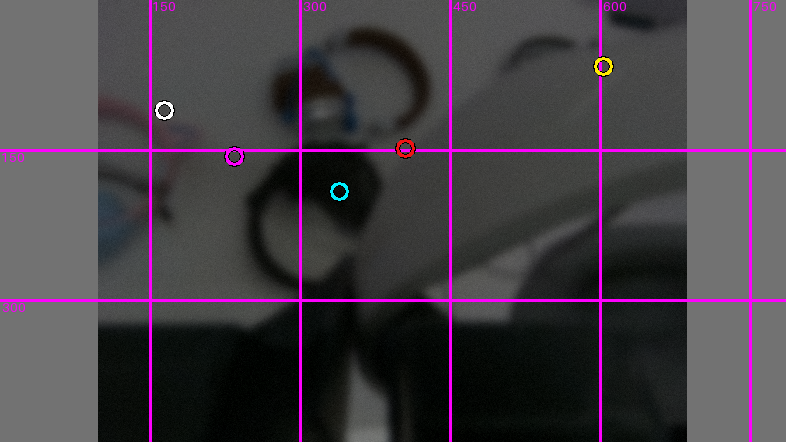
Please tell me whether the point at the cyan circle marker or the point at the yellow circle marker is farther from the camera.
point at the cyan circle marker

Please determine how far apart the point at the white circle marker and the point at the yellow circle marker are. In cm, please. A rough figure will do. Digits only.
52

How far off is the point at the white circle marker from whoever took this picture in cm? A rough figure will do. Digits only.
46

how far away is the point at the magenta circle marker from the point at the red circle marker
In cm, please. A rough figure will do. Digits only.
23

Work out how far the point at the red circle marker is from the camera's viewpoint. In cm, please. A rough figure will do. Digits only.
52

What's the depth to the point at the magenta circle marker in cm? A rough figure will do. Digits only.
46

